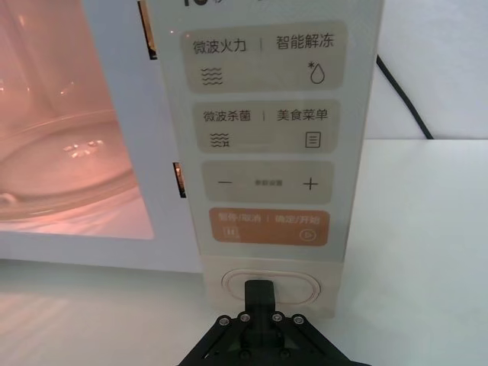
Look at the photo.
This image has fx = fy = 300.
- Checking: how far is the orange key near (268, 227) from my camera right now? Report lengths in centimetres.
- approx. 15.2 centimetres
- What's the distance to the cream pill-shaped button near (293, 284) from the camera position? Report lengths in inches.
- approx. 6.8 inches
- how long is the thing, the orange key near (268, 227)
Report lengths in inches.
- approx. 2.4 inches
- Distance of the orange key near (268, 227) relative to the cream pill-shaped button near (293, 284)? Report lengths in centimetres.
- approx. 4.4 centimetres
